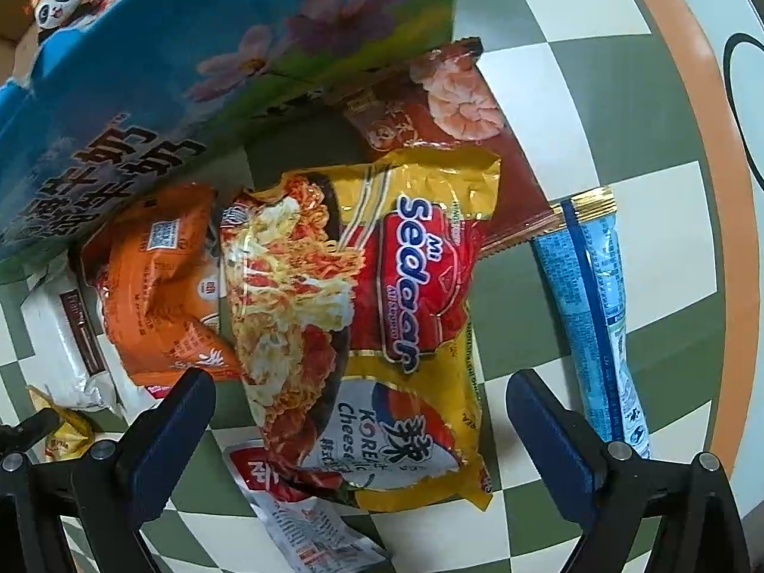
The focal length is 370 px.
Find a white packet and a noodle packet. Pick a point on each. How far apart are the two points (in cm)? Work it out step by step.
White packet: at (324, 550), depth ≈ 18.6 cm
Noodle packet: at (350, 265), depth ≈ 13.5 cm
Gap in the image plane ≈ 18.5 cm
Depth gap = 18.6 - 13.5 = 5.1 cm
Total distance = sqrt(gap in the image plane^2 + depth gap^2) = sqrt(18.5^2 + 5.1^2) = 19.2 cm
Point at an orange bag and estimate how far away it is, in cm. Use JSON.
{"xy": [158, 284], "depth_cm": 14.9}
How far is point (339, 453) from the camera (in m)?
0.14
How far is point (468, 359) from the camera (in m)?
0.15
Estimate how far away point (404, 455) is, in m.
0.14
